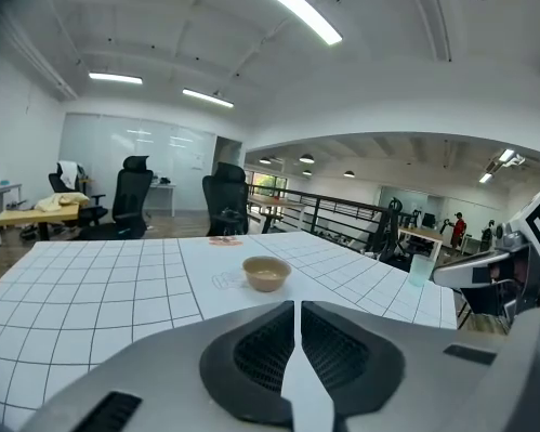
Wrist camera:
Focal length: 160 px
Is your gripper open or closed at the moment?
It looks closed, or nearly so.
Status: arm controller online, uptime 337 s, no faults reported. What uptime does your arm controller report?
337 s
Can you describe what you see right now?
I see a white table marked with a grid of dark lines, holding a small bowl and a translucent cup, in a large office-like room with black chairs and ceiling lights.
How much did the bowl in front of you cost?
I can't tell its price from the picture.
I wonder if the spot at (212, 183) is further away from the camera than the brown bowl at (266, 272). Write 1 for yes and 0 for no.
1
